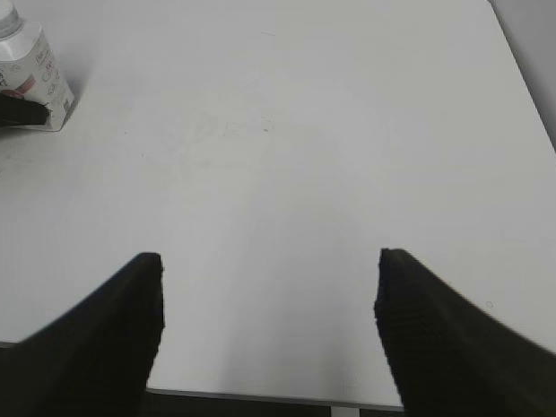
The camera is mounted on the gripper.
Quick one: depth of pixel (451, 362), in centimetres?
8.1 centimetres
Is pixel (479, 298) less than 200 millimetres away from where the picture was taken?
nope
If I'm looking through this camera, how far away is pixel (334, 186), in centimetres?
43.1 centimetres
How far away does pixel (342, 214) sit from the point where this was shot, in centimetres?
41.3 centimetres
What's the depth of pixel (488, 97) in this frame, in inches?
20.6 inches
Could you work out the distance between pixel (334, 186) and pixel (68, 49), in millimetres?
360 millimetres
